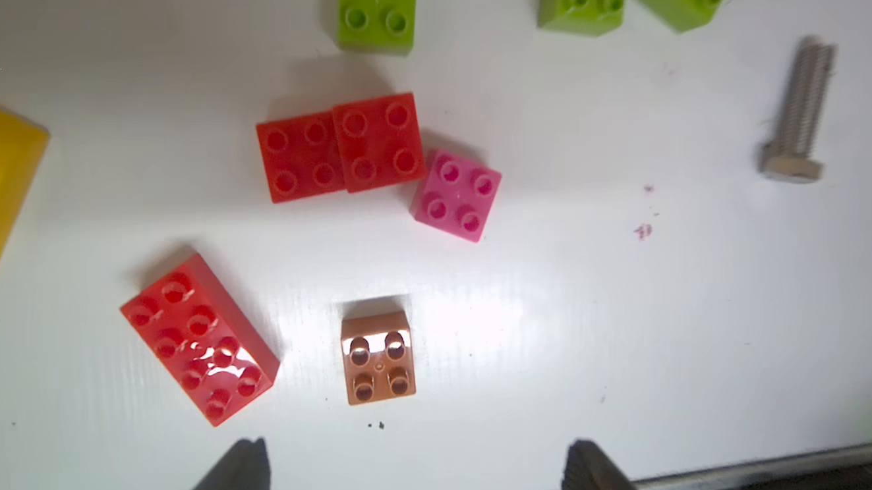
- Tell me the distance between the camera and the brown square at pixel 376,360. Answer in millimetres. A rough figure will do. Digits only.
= 199
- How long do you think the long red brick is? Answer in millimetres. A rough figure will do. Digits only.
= 61
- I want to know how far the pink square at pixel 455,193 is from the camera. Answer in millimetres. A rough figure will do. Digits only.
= 189
